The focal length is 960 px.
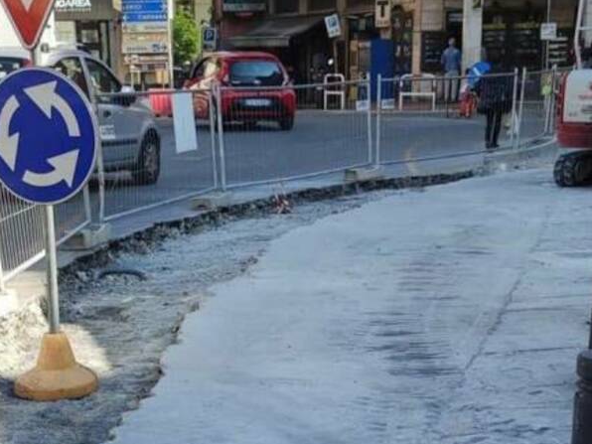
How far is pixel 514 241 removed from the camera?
30.9ft

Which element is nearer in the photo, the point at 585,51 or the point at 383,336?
the point at 383,336

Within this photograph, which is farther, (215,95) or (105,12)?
(105,12)

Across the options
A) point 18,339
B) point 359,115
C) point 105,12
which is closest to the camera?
point 18,339

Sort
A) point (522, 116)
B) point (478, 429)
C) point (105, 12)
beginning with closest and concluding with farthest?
point (478, 429)
point (522, 116)
point (105, 12)

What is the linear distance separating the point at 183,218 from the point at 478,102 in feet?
28.7

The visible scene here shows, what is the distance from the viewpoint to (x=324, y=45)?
40021mm

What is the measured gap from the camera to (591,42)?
14.4 meters

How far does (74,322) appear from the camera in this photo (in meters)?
6.98

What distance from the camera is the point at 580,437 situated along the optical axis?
3.90 m

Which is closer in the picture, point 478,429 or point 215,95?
point 478,429

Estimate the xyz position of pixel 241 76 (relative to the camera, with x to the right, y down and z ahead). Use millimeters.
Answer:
(-1254, -3343, 22174)

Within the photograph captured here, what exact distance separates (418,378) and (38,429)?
214 centimetres

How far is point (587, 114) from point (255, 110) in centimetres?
516

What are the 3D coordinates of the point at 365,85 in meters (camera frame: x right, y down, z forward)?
(1.06, -2.09, 14.92)

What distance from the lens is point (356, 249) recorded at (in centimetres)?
911

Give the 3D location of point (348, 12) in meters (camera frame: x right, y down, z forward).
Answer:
(1.97, -8.00, 37.01)

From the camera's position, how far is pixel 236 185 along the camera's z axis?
488 inches

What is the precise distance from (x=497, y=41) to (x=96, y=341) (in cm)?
2751

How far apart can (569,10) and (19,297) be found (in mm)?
28168

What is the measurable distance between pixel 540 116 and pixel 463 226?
30.5ft

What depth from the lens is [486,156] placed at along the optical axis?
16445 millimetres

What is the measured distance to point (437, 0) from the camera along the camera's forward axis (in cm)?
3232
